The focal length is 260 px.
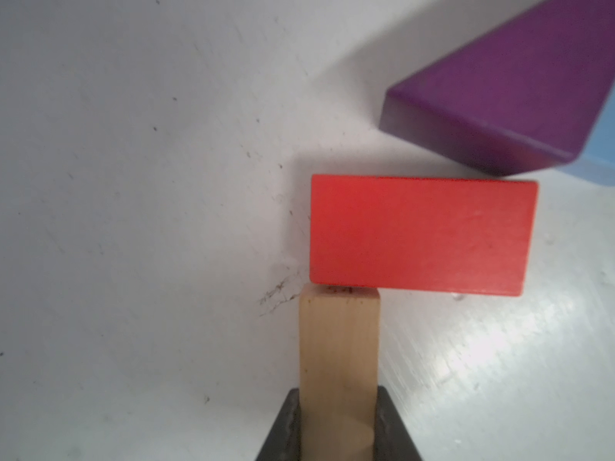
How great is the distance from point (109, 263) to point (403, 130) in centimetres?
11.1

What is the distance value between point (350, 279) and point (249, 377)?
58 mm

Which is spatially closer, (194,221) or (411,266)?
(411,266)

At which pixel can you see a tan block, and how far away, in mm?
(339, 339), 74 mm

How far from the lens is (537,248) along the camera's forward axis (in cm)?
7.7

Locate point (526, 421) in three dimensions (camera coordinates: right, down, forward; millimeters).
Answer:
(74, 61, 84)

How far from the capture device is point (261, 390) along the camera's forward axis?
9.7 centimetres

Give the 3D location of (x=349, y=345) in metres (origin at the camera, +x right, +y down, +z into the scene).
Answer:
(0.013, 0.031, 0.074)

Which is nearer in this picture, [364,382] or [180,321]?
[364,382]

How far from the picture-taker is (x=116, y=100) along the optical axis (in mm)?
90

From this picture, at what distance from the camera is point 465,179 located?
0.064 m

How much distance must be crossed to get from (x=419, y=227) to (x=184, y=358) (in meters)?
0.096

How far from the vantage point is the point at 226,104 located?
85mm

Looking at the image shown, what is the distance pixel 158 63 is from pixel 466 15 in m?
0.093

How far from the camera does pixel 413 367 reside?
0.087m

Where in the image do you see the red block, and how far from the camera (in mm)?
(419, 235), 67 mm

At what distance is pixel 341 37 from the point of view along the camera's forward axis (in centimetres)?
7.7

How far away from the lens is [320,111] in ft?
0.265
